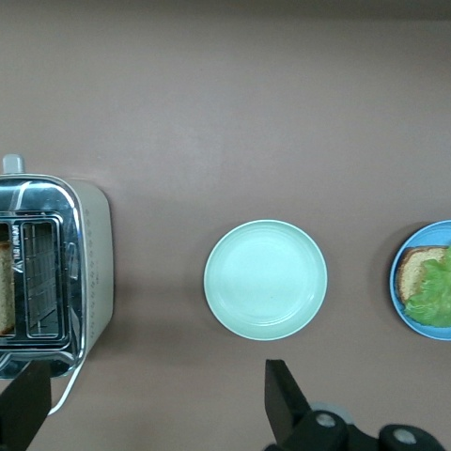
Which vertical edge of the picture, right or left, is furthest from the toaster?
Right
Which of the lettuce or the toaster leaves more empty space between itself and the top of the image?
The lettuce
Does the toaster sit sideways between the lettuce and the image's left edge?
Yes
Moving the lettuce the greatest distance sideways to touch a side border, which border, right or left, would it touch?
Left
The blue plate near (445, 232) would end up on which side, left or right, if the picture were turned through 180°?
Left
